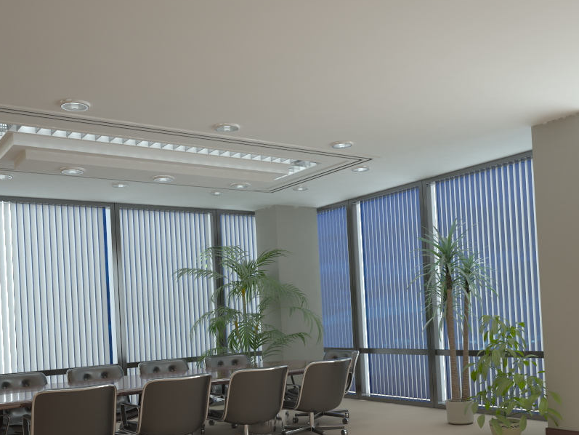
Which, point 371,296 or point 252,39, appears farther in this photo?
point 371,296

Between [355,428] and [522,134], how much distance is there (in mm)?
3639

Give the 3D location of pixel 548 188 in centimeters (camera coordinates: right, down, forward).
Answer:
(247, -28, 615)

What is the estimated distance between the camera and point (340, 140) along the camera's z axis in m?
6.51

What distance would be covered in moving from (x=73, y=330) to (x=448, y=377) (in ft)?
16.8

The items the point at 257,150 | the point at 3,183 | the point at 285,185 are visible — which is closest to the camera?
the point at 257,150

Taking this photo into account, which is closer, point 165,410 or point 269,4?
point 269,4

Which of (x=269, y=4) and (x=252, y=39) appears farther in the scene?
(x=252, y=39)

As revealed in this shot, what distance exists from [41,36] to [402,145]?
3.89 meters

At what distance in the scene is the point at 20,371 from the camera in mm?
8195

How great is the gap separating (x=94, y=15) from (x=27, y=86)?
4.12 feet

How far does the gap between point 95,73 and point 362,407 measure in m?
5.86

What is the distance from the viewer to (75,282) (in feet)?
28.9

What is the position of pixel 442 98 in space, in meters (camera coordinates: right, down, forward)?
(1.26, -0.96, 5.41)

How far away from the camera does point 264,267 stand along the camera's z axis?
33.4 feet

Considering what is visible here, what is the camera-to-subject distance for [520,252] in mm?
7492

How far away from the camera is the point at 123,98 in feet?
16.6

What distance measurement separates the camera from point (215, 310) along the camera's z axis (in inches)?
354

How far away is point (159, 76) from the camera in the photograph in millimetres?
4660

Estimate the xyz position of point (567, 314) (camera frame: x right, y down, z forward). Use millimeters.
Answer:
(2597, 900, 5872)

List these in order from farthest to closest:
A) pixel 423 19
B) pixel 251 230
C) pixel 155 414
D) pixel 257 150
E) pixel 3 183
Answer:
pixel 251 230
pixel 3 183
pixel 257 150
pixel 155 414
pixel 423 19

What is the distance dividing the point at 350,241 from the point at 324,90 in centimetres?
491

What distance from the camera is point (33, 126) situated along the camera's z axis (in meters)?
5.61
